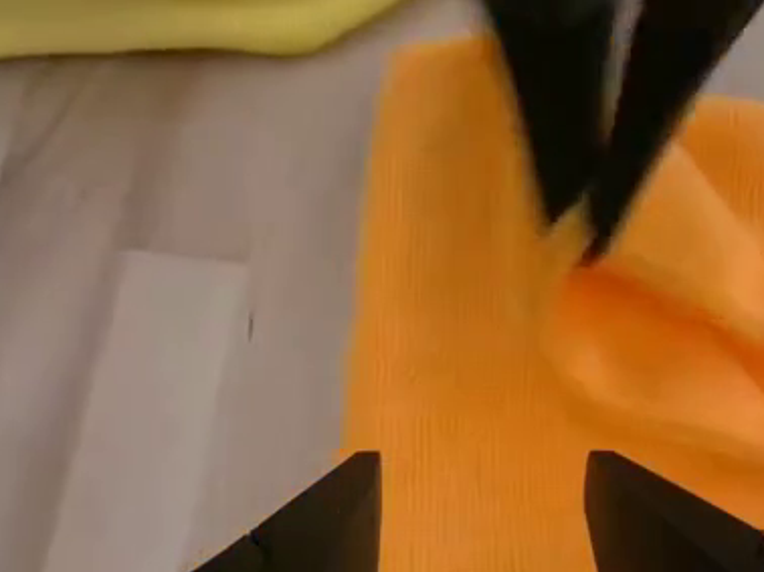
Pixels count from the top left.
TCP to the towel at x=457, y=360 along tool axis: 7.7 cm
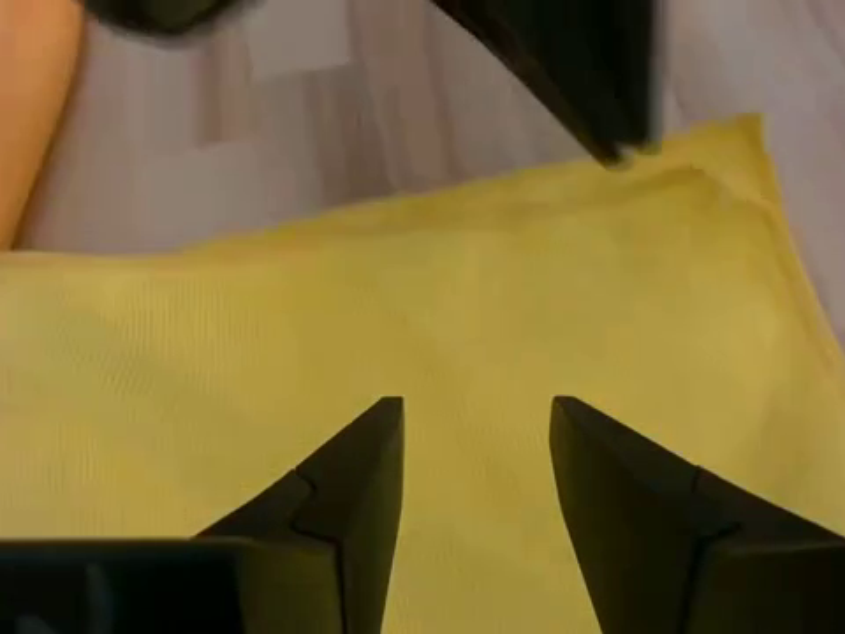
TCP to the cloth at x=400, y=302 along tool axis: 9.2 cm
